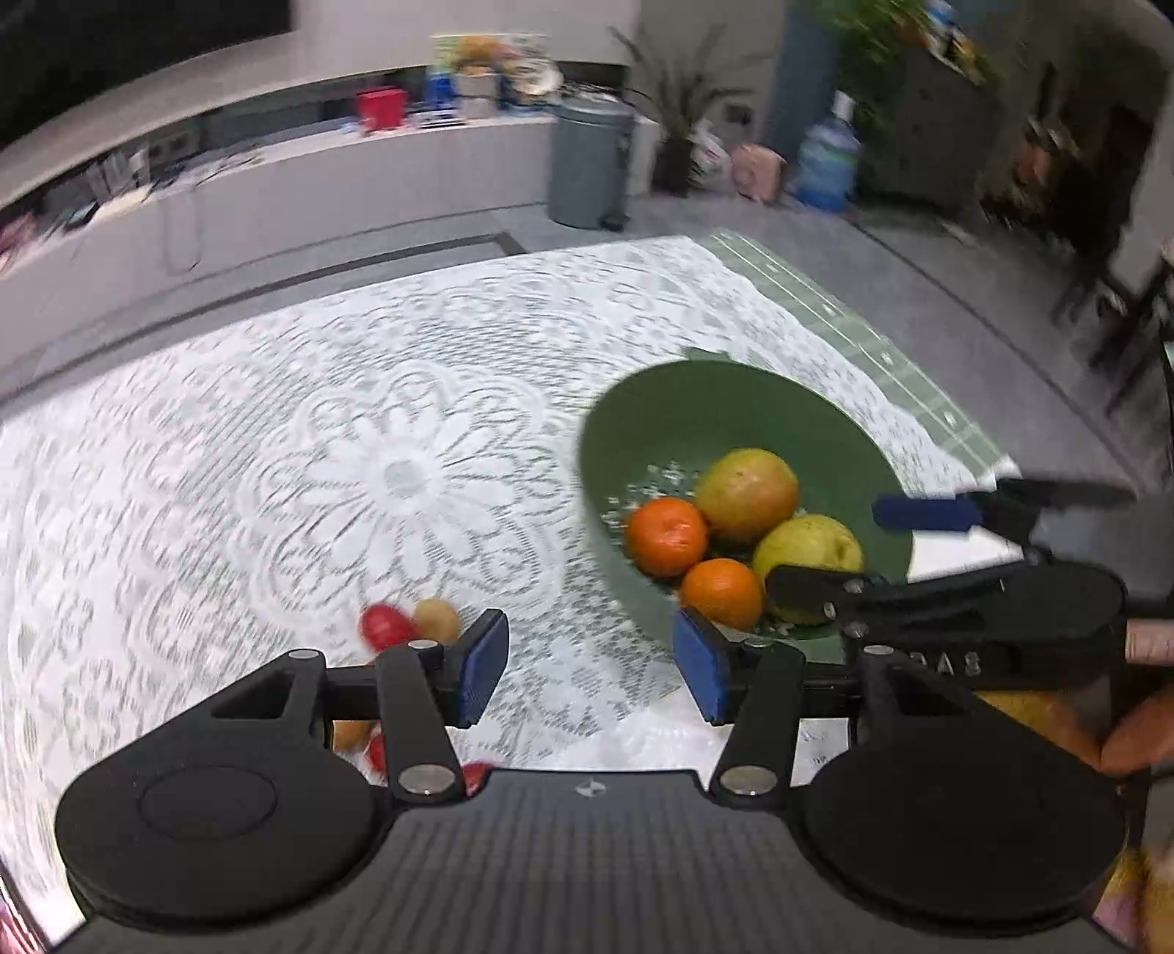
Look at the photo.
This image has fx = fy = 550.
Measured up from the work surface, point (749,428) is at 4.2 cm.
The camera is 28.3 cm above the work surface.
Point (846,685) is 19.6 cm above the work surface.
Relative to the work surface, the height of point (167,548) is 0.0 cm.
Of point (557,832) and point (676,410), point (557,832) is higher.
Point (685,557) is 3.3 cm above the work surface.
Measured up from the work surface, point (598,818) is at 21.8 cm.
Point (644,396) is 6.6 cm above the work surface.
